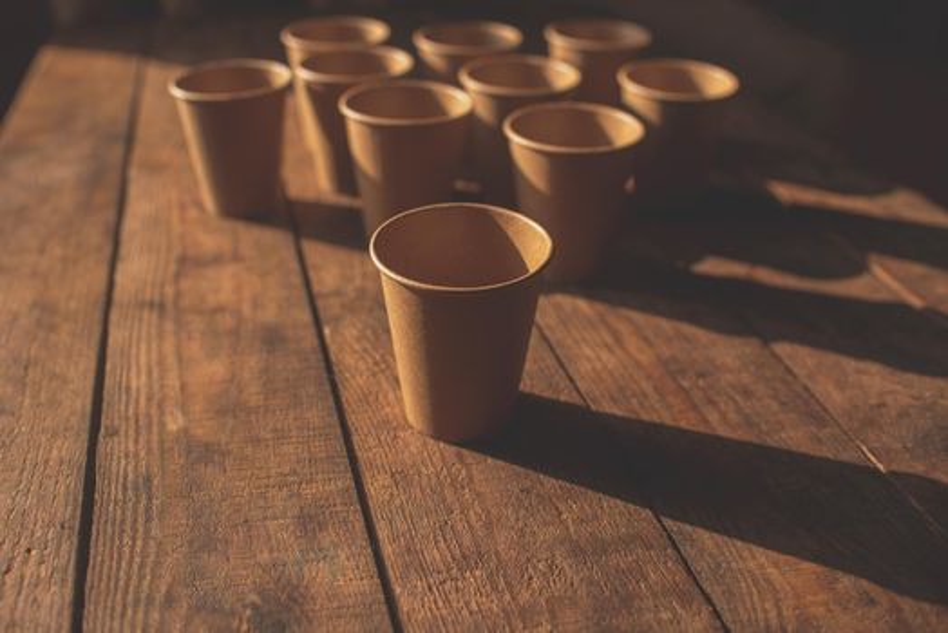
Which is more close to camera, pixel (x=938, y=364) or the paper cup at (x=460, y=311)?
The paper cup at (x=460, y=311) is closest.

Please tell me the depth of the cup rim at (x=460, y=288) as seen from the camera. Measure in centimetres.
It's roughly 56.5 centimetres from the lens.

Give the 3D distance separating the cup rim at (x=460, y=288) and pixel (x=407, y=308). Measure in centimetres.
2.5 centimetres or so.

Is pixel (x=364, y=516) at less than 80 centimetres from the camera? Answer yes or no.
Yes

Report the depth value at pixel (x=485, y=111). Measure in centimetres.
That's 74.2 centimetres.

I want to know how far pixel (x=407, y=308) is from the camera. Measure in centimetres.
About 57.2 centimetres from the camera.

